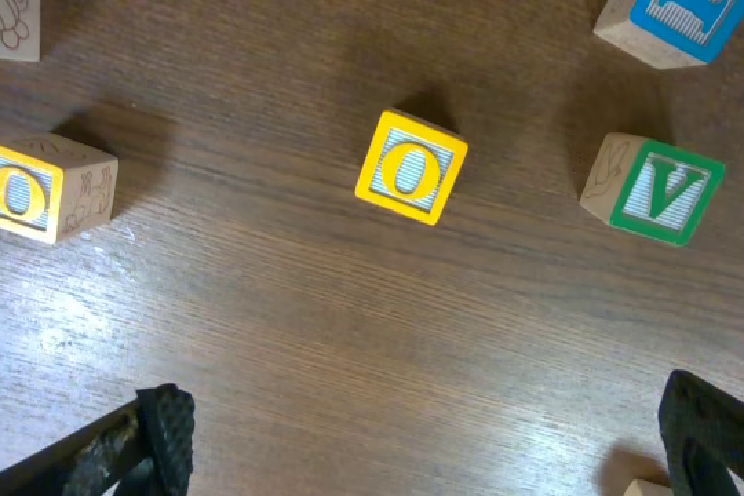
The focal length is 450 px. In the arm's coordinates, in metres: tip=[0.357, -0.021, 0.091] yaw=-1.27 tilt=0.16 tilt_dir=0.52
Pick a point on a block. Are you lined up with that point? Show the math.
Block: pixel (43, 178)
Spot straight below the gripper: (418, 259)
Gap right in the image ≈ -0.130 m
Gap up in the image ≈ 0.038 m
Image right, in the arm's axes = (cos(yaw), sin(yaw)) = (cos(-1.27), sin(-1.27)) = (0.296, -0.955)
Image up, in the arm's axes = (-sin(yaw), cos(yaw)) = (0.955, 0.296)
Move = gap right × image right + gap up × image up = -0.130 × (0.296, -0.955) + 0.038 × (0.955, 0.296) = (-0.002, 0.135) m
Goal = tip + move = (0.357, -0.021) + (-0.002, 0.135) = (0.355, 0.114) m
Distance to move = √((-0.002)² + 0.135²) = 0.135 m
Lined up (within 0.02 m)? 0.135 ≥ 0.02, so no
